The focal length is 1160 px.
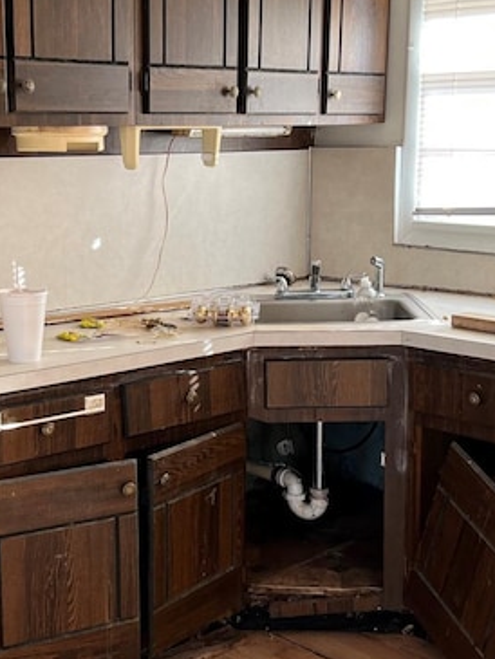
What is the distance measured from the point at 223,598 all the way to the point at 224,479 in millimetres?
361

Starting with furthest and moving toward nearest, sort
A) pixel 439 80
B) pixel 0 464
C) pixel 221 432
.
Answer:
pixel 439 80, pixel 221 432, pixel 0 464

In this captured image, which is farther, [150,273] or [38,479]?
[150,273]

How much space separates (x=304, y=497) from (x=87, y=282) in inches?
39.4

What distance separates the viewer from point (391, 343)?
339 centimetres

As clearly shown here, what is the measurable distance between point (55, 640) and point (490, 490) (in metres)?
1.20

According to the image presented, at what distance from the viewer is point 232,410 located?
335 centimetres

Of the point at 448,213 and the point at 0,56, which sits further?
the point at 448,213

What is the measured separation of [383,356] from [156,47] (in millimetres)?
1107

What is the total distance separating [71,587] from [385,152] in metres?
1.99

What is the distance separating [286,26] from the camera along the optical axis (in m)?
3.69

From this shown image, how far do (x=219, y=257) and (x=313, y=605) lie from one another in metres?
1.27

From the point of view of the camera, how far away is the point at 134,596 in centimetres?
308

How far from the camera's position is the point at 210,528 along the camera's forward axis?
330cm

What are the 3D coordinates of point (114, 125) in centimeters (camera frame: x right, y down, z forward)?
(-39, -59, 337)

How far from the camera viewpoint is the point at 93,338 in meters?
3.23

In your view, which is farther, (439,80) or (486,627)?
(439,80)

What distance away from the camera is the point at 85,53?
3177 mm

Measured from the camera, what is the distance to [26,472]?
9.42 feet

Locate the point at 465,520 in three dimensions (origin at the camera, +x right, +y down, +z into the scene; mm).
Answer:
(597, 527, 3199)

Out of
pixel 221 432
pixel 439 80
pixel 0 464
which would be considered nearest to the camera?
pixel 0 464

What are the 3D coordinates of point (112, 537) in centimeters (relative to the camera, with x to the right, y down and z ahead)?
(-35, 54, 300)

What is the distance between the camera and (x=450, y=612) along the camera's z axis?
3243 millimetres
